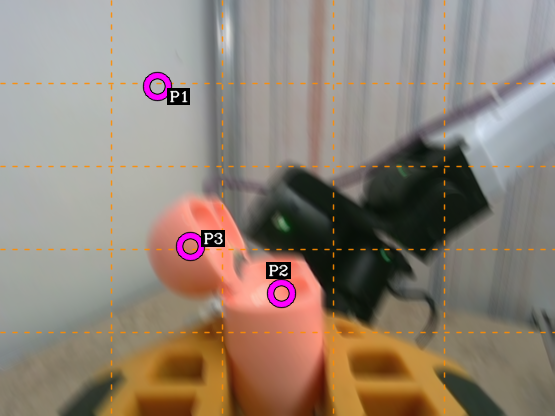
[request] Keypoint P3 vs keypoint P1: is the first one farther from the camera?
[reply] no
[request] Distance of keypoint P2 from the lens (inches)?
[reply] The depth is 2.9 inches.
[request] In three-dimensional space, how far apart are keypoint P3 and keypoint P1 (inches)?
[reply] Straight line: 32.3 inches.
